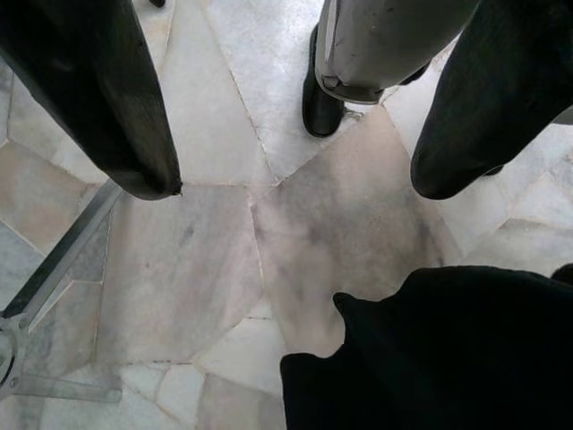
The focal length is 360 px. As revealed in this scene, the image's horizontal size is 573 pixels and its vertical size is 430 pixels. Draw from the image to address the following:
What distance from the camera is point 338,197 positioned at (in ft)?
2.027

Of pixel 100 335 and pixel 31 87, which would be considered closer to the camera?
pixel 31 87

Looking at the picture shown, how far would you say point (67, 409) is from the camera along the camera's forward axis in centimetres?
61.7

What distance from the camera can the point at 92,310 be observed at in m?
0.613

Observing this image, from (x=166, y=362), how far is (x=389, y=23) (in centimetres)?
62.1

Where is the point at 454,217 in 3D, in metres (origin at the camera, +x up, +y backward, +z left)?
(0.005, -0.623, -0.294)

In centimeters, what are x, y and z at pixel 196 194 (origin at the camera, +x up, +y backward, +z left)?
(4.3, -61.1, 15.4)

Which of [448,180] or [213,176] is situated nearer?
[448,180]

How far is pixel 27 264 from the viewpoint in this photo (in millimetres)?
602

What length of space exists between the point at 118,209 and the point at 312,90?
0.378m

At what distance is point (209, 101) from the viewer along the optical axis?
60.1 cm

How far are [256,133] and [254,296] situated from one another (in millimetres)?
280

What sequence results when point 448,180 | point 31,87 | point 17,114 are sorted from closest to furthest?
point 31,87, point 448,180, point 17,114

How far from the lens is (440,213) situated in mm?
622

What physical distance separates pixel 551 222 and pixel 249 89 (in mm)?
580

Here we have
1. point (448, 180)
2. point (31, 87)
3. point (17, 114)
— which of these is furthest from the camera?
point (17, 114)

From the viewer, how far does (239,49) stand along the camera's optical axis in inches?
23.60

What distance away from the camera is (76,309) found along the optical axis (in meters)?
0.611

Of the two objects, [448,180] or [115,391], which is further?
[115,391]

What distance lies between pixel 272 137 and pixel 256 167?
58 mm

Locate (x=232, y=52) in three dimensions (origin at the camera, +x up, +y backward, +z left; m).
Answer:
(0.282, -0.599, 0.091)

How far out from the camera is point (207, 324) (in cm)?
62.1

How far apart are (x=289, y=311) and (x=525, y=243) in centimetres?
43.4
